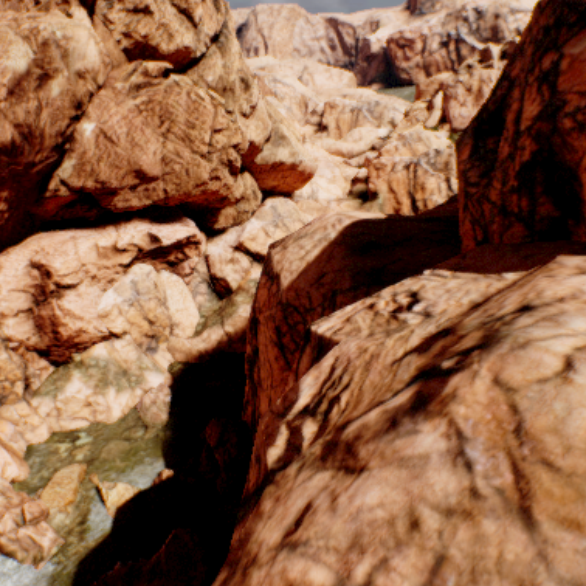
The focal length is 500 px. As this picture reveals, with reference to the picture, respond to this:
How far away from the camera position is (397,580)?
185 inches

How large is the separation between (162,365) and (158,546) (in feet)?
56.4

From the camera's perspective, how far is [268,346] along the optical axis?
2120 cm

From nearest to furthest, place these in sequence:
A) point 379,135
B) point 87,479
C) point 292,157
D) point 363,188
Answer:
1. point 87,479
2. point 292,157
3. point 363,188
4. point 379,135

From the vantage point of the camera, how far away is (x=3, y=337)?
1187 inches

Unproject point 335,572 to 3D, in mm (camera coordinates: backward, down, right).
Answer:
(-5025, 2731, 396)

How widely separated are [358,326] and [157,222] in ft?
104

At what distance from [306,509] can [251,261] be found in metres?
37.2

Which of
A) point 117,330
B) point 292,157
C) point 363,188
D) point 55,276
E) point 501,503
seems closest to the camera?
point 501,503

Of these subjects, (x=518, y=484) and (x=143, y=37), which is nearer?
(x=518, y=484)

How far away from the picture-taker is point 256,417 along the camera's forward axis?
2439 centimetres

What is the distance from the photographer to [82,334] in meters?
32.6

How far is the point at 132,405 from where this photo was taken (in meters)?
33.6

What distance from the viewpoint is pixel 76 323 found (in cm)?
3206

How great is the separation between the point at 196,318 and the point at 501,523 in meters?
37.9

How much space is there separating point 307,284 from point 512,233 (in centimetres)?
904

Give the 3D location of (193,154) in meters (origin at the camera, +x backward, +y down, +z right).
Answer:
(-34.98, -10.06, -7.31)

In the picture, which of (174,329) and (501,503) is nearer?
(501,503)

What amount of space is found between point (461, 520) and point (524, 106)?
379 inches

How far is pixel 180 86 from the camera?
35.3 meters

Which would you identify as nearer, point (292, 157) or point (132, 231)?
point (132, 231)

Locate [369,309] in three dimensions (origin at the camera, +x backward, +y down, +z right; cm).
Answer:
(-1075, 32, 160)

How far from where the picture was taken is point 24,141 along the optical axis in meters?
26.7
